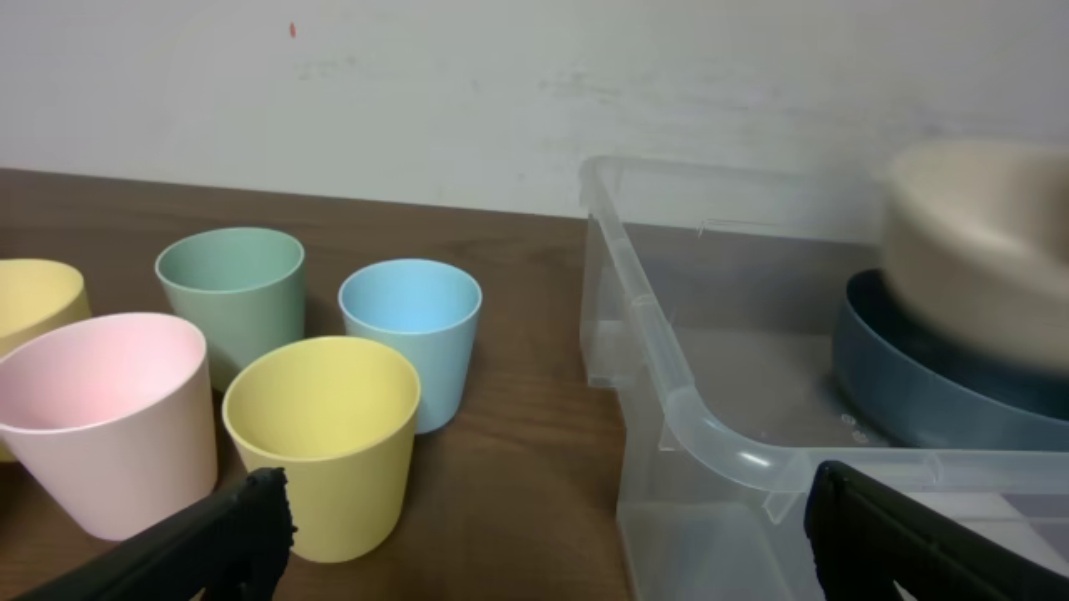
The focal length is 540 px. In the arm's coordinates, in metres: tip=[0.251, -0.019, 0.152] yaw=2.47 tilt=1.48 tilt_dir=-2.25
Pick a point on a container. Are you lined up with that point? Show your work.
Container: at (702, 424)
Going straight down, the gripper lands: below the picture
Error right in the picture ≈ 0.055 m
Error up in the picture ≈ 0.058 m
Picture right, in the arm's axes = (cos(yaw), sin(yaw)) = (cos(2.47), sin(2.47)) = (-0.783, 0.622)
Picture up, in the arm's axes = (-sin(yaw), cos(yaw)) = (-0.622, -0.783)
Move = error right * picture right + error up * picture up = 0.055 * (-0.783, 0.622) + 0.058 * (-0.622, -0.783) = (-0.079, -0.011) m
New position = tip + move = (0.251, -0.019) + (-0.079, -0.011) = (0.172, -0.030) m
Distance to move = sqrt((-0.079)^2 + (-0.011)^2) = 0.080 m
Lined up (within 0.02 m)? 0.080 >= 0.02, so no
